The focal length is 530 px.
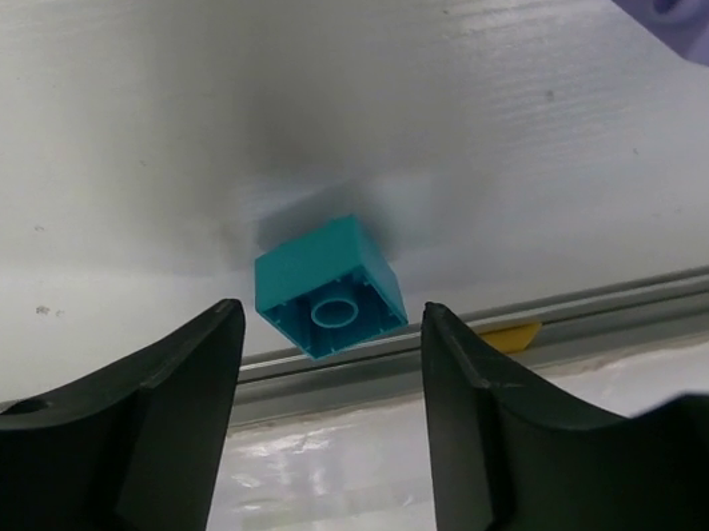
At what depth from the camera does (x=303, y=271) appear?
13.8cm

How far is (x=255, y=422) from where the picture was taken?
0.221 meters

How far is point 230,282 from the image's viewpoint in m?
0.161

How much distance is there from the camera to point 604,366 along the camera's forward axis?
0.224 meters

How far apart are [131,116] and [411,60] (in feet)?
0.211

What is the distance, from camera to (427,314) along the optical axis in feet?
0.432

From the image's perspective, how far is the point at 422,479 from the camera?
0.300 metres

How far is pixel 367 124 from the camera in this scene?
0.415 feet

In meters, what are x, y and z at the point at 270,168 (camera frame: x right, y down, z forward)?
(-0.021, -0.025, 0.132)

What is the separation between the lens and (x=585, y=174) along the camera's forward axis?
0.149m

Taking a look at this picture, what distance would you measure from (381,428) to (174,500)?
153 millimetres

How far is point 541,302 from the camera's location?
0.194m

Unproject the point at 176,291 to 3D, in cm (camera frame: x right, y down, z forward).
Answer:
(-5.5, 0.8, 16.2)

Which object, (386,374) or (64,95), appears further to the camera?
(386,374)

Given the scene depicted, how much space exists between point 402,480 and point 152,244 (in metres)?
0.214

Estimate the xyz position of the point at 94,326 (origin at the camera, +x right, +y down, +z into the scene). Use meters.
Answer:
(-0.084, 0.020, 0.168)

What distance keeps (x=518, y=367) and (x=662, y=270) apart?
0.125 m

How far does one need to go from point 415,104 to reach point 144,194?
0.072 meters

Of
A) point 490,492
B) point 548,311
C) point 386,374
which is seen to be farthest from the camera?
point 386,374

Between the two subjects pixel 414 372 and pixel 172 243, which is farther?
pixel 414 372

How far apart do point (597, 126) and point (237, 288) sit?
113 millimetres

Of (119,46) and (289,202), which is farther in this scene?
(289,202)

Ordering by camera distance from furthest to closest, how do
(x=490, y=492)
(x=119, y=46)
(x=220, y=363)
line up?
(x=220, y=363)
(x=119, y=46)
(x=490, y=492)
